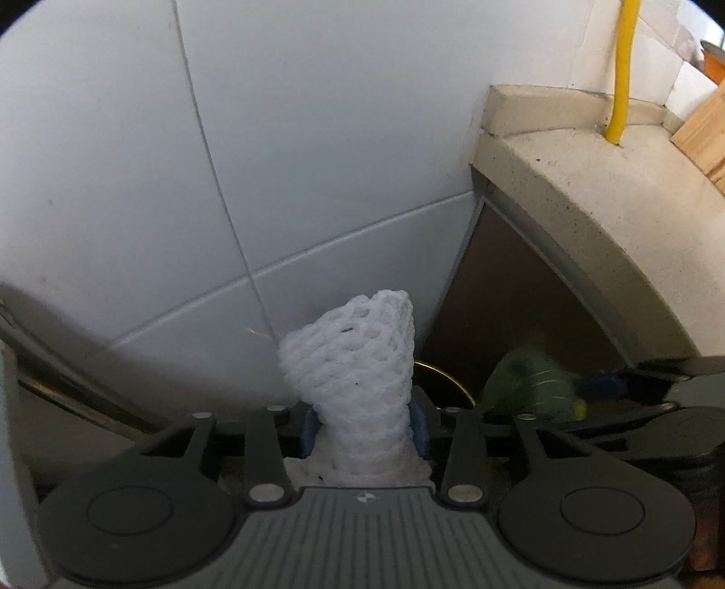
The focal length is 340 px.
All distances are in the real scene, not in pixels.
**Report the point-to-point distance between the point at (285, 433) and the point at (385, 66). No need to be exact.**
186 mm

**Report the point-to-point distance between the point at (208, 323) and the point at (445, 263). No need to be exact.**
260 mm

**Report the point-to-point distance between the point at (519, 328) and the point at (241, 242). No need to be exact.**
281 mm

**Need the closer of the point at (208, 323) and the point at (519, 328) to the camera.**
the point at (208, 323)

